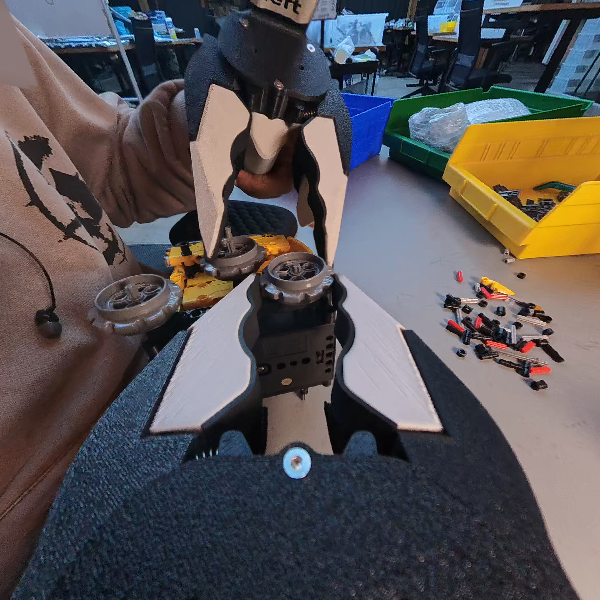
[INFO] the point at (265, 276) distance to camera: 133 millimeters
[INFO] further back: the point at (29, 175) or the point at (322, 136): the point at (29, 175)
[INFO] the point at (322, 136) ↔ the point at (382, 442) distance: 175 millimeters
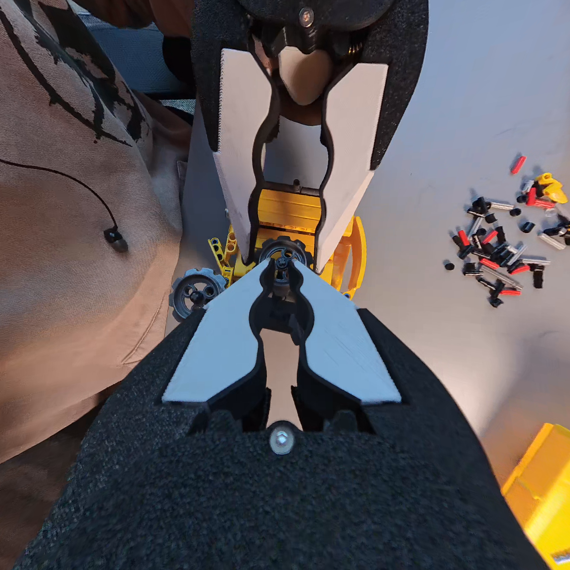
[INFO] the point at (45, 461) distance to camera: 1245 millimeters
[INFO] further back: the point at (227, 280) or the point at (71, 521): the point at (227, 280)
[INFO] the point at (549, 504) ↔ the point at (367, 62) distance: 348 millimeters
